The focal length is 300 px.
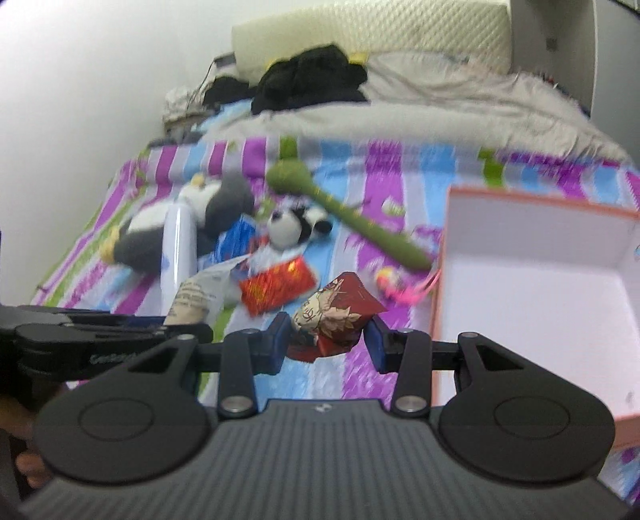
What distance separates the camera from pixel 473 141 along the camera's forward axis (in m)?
0.586

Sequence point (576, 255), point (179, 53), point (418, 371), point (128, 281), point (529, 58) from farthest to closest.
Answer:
point (179, 53) > point (529, 58) > point (128, 281) > point (576, 255) > point (418, 371)

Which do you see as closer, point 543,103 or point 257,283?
point 257,283

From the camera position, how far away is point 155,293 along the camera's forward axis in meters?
0.471

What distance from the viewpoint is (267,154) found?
707 mm

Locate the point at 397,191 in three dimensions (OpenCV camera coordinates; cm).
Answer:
(14.2, -11.3, 56.2)

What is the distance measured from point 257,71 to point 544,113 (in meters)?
1.721

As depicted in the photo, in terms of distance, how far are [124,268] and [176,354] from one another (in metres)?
0.604

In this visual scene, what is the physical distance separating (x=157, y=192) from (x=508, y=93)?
3.989 ft

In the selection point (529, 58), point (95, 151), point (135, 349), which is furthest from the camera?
point (529, 58)

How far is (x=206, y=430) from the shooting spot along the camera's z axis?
5.0 centimetres

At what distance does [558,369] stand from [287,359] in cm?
33.5

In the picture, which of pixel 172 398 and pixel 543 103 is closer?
pixel 172 398

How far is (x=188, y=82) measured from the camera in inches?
70.01

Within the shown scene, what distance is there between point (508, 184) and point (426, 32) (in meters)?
1.449

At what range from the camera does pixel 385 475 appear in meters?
0.040

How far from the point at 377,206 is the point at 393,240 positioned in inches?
4.44

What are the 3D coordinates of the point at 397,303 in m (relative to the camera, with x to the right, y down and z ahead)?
(0.097, 0.071, 0.379)

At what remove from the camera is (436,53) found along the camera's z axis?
0.948 m

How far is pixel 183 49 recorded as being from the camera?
1.644 meters

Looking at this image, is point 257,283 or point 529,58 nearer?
point 257,283

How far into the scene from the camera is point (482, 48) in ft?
4.355

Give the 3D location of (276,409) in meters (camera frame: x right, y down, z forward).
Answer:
(-0.011, 0.036, 0.060)
